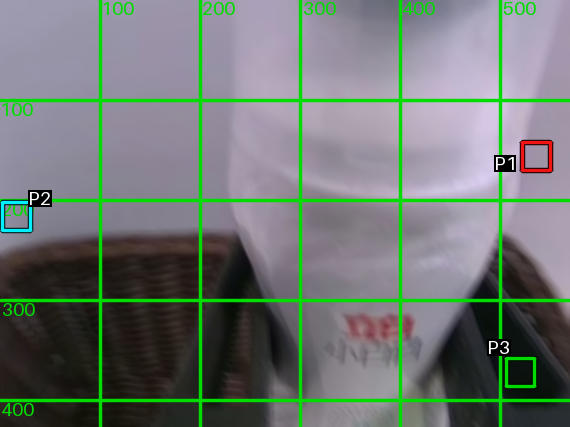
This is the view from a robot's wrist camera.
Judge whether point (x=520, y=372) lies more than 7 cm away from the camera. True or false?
true
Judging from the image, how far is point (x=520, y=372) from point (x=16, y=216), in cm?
They're about 26.2 cm apart.
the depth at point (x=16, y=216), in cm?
29.1 cm.
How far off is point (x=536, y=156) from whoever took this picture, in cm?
It's about 29.4 cm away.
